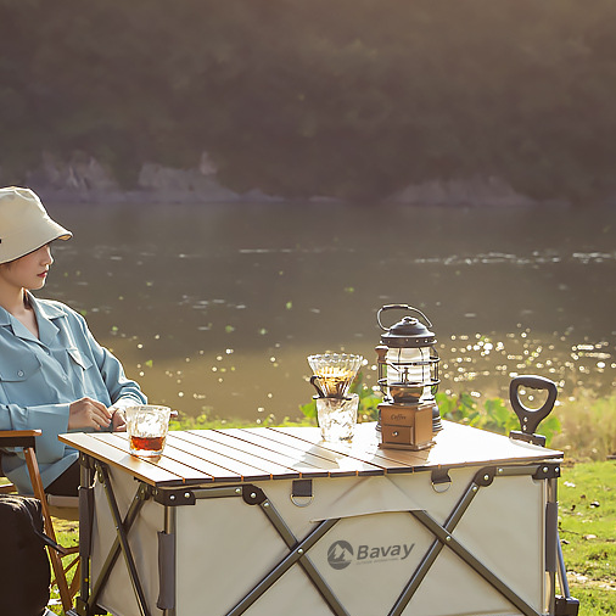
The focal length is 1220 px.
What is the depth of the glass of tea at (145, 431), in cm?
314.3
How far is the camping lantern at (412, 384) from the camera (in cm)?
319.9
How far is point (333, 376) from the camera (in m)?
3.275
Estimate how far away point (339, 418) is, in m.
3.343
